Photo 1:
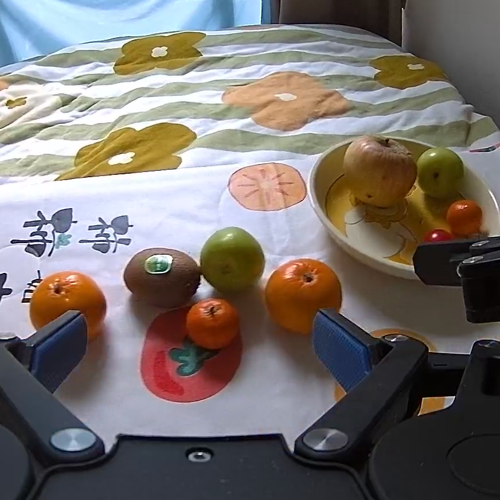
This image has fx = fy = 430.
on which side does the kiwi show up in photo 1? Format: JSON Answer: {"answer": "left"}
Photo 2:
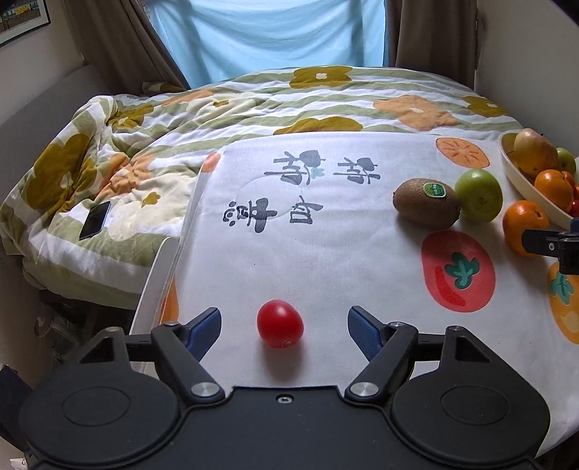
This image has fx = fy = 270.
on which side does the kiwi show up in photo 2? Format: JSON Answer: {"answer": "right"}
